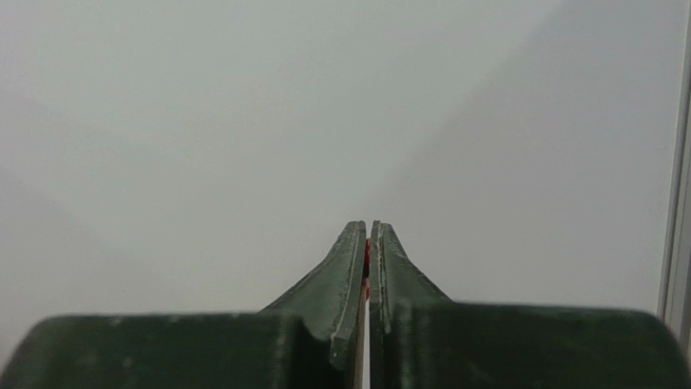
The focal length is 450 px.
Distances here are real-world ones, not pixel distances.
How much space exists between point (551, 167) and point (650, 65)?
122 millimetres

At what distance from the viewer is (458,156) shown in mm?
450

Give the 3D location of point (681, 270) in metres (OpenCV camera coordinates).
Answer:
(0.326, 0.074, 0.422)

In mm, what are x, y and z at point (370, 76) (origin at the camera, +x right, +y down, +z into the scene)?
(26, -117, 444)

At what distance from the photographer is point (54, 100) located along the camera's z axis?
558 mm

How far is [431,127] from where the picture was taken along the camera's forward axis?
1.464 ft

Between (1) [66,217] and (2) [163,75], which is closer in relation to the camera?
(2) [163,75]

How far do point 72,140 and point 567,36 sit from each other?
1.865ft

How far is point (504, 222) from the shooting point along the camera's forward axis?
0.460m

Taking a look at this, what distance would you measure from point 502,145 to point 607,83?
10.7cm

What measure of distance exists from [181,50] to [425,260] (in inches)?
13.71

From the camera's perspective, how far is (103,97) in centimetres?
53.8

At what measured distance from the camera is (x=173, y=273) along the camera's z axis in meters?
0.584

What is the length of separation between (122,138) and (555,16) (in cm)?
48.8

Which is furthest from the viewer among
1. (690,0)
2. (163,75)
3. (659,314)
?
(163,75)

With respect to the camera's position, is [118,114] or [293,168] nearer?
[293,168]

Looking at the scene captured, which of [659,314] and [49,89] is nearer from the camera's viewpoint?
[659,314]

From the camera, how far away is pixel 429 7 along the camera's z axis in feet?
1.345

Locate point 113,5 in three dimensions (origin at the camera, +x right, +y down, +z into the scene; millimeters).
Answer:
(-252, -206, 496)

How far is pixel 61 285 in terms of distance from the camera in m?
0.636

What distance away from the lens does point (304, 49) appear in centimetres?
45.4

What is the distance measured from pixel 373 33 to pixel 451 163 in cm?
14.9

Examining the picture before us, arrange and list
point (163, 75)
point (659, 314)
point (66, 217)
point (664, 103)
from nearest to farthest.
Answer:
1. point (664, 103)
2. point (659, 314)
3. point (163, 75)
4. point (66, 217)
